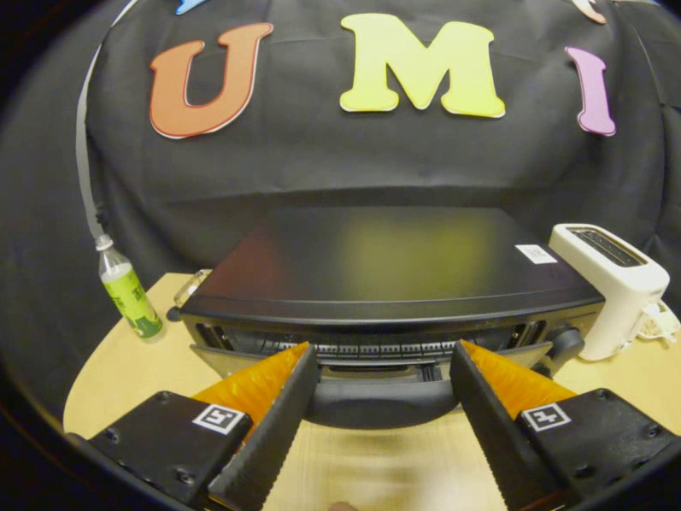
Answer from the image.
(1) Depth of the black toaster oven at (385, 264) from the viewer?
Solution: 0.212 metres.
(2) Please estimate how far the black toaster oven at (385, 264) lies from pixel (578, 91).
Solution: 0.716 metres.
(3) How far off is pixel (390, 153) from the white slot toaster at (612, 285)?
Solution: 0.437 metres.
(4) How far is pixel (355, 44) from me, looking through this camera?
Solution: 0.410 metres.
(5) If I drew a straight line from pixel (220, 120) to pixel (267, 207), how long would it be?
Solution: 0.234 metres.
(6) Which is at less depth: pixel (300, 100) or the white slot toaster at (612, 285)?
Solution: The white slot toaster at (612, 285).
